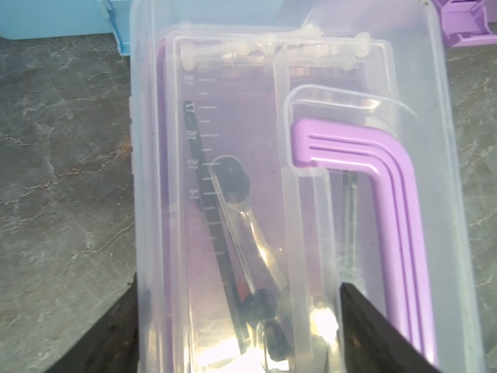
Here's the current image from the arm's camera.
Operator: tcp to the purple handle at pixel (335, 146) along the approach axis, how far
Answer in cm.
Robot: 2.8
Operator: tcp to the lid at pixel (293, 144) along the approach axis, how far
Answer in cm.
Robot: 2.9
Operator: You're trying to reach the lid at pixel (293, 144). Move left or right?
Robot: right
Operator: wrist view, how much up or down to line the jaws with the purple handle at pixel (335, 146)? Answer in cm.
Robot: up 5.2
